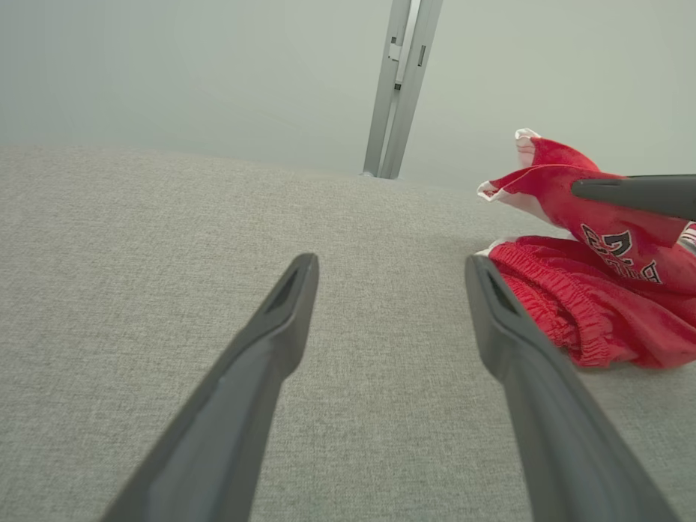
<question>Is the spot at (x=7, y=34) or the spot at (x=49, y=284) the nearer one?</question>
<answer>spot at (x=49, y=284)</answer>
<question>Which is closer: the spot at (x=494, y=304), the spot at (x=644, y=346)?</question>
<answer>spot at (x=494, y=304)</answer>
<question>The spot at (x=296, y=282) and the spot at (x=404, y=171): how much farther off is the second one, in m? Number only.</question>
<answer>0.688</answer>
